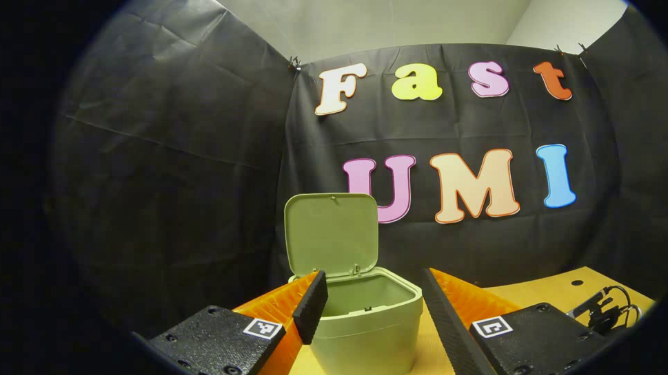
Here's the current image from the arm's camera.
Query: Determine whether the garbage bin near (366, 332) or the surface at (305, 31) is closer to the camera.
A: the surface at (305, 31)
B: the garbage bin near (366, 332)
Result: B
Query: please estimate depth for the surface at (415, 208)
A: 29.6 inches
B: 60.4 inches
Result: A
Query: Find the distance between the surface at (535, 204) and the camera.
A: 14.9 inches
B: 21.0 inches
Result: B
Query: Depth estimate for the surface at (529, 133), please.
A: 92.9 inches
B: 45.3 inches
C: 10.8 inches
D: 22.1 inches
Result: D
Query: Estimate the camera's range to the surface at (480, 250).
A: 35.5 inches
B: 17.3 inches
C: 50.9 inches
D: 24.8 inches
Result: D
Query: Camera distance of the surface at (289, 164)?
A: 39.3 inches
B: 27.9 inches
C: 19.8 inches
Result: A
